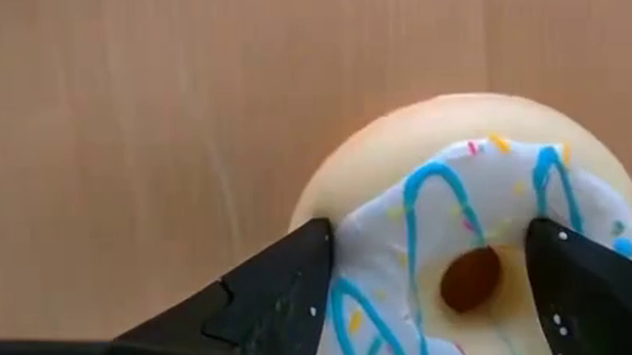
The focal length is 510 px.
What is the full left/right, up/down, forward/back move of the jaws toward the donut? 0.1 inches right / 0.6 inches up / 0.3 inches back
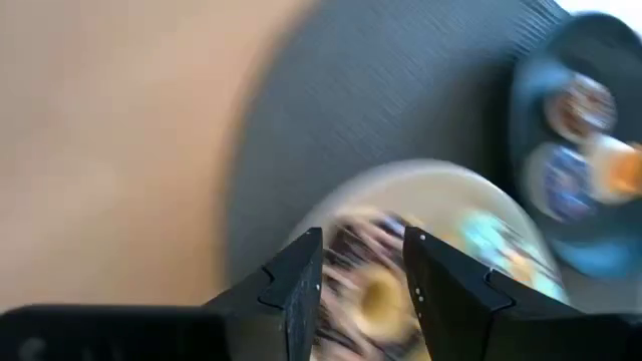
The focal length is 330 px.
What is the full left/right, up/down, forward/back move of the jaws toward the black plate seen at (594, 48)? 7.6 inches right / 2.7 inches up / 6.6 inches forward
